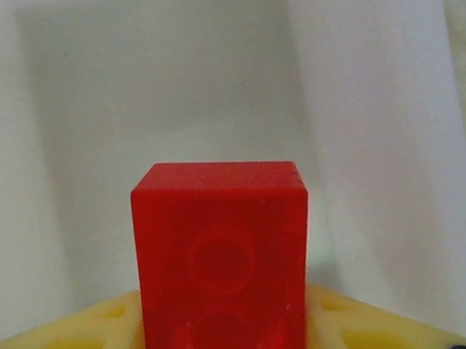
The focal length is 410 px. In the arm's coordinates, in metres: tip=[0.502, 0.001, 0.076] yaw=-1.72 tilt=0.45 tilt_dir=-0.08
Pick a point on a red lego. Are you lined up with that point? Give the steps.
Red lego: at (220, 264)
Where the gripper would land: (223, 307)
Gap right in the picture ~ 0.000 m
Gap up in the picture ~ 0.015 m
Picture right, in the arm's axes = (cos(yaw), sin(yaw)) = (cos(-1.72), sin(-1.72)) = (-0.149, -0.989)
Picture up, in the arm's axes = (-sin(yaw), cos(yaw)) = (0.989, -0.149)
Move = gap right * picture right + gap up * picture up = 0.000 * (-0.149, -0.989) + 0.015 * (0.989, -0.149) = (0.015, -0.002) m
Goal = tip + move = (0.502, 0.001) + (0.015, -0.002) = (0.517, -0.001) m
Length of the move = sqrt(0.015**2 + (-0.002)**2) = 0.015 m
Lined up (within 0.02 m)? 0.015 < 0.02, so yes
